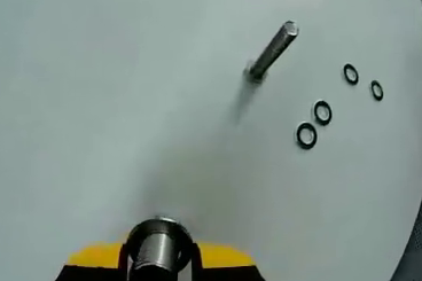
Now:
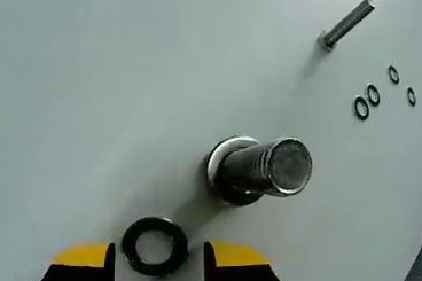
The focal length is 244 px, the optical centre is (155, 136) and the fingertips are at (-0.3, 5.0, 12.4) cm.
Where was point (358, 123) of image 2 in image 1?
[304, 152]
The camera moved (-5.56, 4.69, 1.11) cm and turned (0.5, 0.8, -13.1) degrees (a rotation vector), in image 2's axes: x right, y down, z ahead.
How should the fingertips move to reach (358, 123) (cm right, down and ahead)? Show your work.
Match in image 1: (304, 152)
Lens distortion: too large to triangulate
Estimated depth ≈ 13.7 cm
Right of the camera ≈ 15.4 cm
Down from the camera ≈ -1.0 cm
From the fingertips = (right, down, depth) − fingertips = (15.4, -1.0, 13.7) − (-0.3, 5.0, 12.4) = (15.7, -6.0, 1.3) cm
Between the fingers? no
